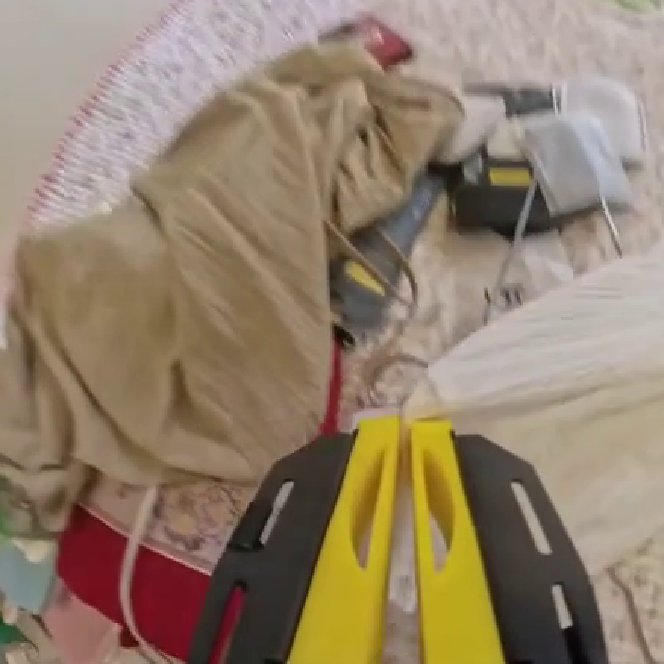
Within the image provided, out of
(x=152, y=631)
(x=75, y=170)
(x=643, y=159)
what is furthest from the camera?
(x=75, y=170)

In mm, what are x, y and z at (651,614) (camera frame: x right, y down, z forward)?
(179, 155, 161)

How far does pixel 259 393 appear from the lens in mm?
220

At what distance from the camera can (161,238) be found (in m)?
0.228

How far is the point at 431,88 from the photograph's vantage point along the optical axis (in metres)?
0.304

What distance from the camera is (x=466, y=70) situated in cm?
39.1

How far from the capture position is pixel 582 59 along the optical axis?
35.3 centimetres

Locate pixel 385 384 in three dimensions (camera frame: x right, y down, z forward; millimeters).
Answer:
(36, 34, 282)

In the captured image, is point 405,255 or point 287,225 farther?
point 405,255

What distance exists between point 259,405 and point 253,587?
15.3 centimetres

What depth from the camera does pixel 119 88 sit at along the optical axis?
43.5 cm

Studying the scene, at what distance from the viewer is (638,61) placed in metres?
0.330

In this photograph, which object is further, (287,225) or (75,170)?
(75,170)

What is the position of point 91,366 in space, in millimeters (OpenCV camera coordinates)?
(-144, 15, 240)

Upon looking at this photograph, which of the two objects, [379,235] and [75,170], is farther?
[75,170]

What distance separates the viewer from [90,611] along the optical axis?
29.0 centimetres

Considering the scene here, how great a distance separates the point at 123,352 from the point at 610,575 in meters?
0.306

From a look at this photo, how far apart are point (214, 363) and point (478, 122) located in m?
0.254

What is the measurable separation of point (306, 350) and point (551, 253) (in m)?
0.179

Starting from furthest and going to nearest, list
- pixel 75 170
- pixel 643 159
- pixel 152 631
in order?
pixel 75 170 > pixel 643 159 > pixel 152 631

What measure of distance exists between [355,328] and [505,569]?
22.2 centimetres

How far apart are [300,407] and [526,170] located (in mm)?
232

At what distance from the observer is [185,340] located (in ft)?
0.716
